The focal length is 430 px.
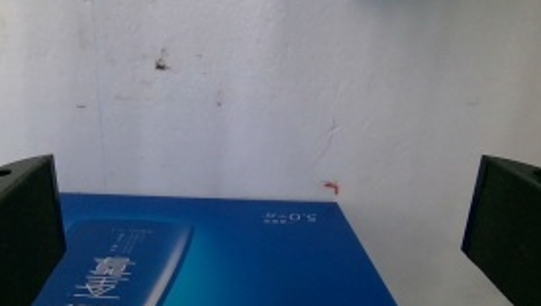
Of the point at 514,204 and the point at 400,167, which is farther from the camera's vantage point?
the point at 400,167

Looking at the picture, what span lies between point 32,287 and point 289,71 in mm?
209

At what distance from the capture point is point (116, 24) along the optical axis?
0.819 feet

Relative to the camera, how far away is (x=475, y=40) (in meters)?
0.272

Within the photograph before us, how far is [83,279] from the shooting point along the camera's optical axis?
0.573 feet

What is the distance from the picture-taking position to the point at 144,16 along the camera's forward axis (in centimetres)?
25.0

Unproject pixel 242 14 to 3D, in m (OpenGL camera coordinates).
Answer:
(-0.018, 0.082, -0.255)

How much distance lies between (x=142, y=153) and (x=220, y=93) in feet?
0.212

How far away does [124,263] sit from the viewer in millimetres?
190

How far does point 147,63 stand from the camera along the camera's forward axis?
25.7cm

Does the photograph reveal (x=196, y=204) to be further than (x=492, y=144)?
No

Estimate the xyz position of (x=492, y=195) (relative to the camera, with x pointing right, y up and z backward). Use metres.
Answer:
(0.047, -0.009, -0.096)

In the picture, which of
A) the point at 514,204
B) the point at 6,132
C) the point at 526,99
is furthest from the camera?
the point at 526,99

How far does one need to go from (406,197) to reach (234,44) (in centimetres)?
15.2

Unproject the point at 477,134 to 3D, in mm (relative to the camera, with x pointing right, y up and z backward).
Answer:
(131, 12, -288)

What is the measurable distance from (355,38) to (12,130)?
22.4 centimetres

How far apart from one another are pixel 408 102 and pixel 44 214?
9.38 inches

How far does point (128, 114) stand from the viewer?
26.3 cm

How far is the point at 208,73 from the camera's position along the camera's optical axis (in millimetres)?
262

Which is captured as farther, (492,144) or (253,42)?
(492,144)

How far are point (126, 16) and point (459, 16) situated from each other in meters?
0.200

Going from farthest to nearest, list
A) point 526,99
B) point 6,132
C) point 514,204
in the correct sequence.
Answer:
point 526,99
point 6,132
point 514,204

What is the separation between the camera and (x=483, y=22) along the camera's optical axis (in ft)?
0.886
